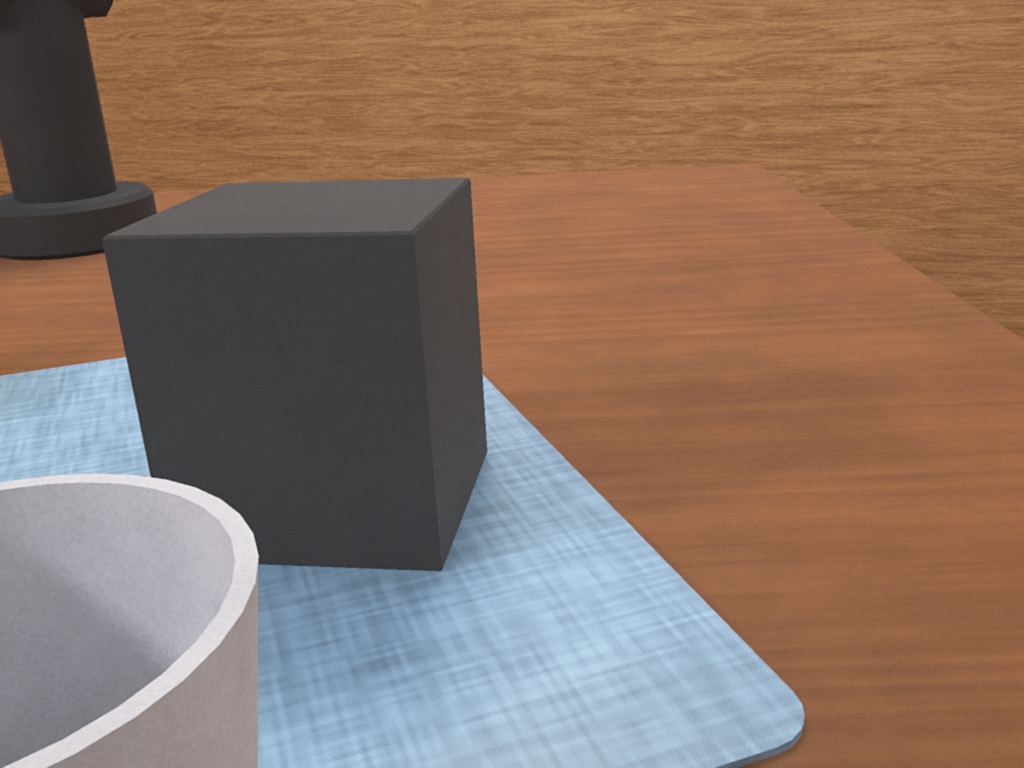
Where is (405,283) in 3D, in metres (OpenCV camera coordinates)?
(-0.026, -0.025, 0.240)

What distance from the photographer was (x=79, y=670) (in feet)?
0.527

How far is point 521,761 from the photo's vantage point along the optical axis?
0.663ft

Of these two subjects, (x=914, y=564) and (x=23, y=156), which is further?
(x=23, y=156)

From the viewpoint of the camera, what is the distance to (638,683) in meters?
0.223

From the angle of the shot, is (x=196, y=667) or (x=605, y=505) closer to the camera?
(x=196, y=667)

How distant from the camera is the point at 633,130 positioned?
288.0cm

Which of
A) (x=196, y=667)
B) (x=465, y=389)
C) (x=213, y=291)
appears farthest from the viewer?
(x=465, y=389)

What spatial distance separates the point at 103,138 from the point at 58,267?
0.354 ft

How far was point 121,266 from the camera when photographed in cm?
25.0

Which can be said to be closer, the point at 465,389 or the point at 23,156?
the point at 465,389

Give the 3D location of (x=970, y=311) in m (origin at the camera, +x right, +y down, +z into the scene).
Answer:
(0.221, -0.035, 0.468)

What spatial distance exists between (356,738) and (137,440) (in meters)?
0.197

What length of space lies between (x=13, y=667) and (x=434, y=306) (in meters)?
0.135

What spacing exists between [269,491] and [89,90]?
0.516 m

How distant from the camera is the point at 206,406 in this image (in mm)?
262

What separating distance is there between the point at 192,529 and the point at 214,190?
0.184 m

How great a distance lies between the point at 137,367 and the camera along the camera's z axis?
26.0 centimetres

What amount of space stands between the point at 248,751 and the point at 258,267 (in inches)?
5.61

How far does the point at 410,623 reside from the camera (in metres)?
0.249

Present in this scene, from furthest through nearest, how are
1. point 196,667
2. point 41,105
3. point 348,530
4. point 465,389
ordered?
point 41,105
point 465,389
point 348,530
point 196,667

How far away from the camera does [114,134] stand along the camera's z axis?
3411mm

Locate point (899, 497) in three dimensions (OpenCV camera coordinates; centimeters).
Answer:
(12.1, 3.5, 30.2)
